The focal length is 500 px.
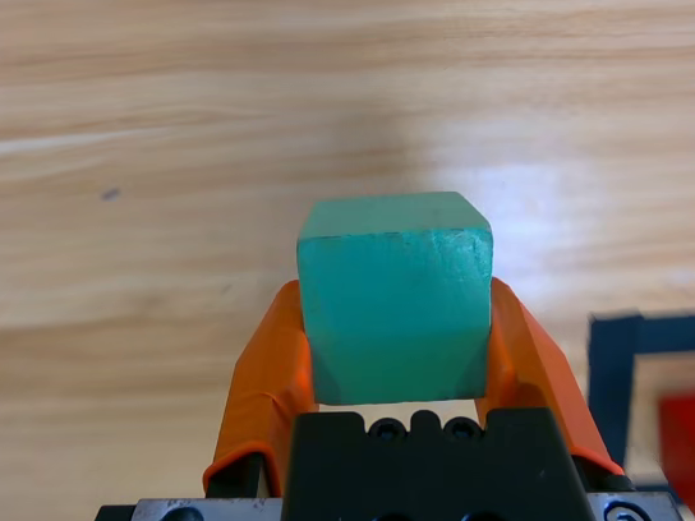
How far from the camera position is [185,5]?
0.178m

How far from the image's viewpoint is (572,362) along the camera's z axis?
20.7cm

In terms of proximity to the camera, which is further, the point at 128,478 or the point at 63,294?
the point at 128,478

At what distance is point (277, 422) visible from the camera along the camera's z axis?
96 mm

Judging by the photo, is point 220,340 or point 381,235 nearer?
point 381,235

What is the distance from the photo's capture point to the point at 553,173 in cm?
18.5

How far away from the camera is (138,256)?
20.7cm

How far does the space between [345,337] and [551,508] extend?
2.36 inches

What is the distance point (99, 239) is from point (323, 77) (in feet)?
0.366

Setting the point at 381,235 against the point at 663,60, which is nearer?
the point at 381,235

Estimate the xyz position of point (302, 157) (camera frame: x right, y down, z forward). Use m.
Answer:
(-0.017, -0.039, 0.190)

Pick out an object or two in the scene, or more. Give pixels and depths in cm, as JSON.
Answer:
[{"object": "teal-green cube", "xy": [394, 294], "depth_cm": 11.2}]

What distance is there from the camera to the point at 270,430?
0.091m

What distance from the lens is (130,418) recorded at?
0.756ft

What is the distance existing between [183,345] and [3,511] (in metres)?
0.140

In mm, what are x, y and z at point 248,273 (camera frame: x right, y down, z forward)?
(-40, 6, 206)

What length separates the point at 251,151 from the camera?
0.191 metres

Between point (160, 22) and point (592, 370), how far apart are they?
216 millimetres
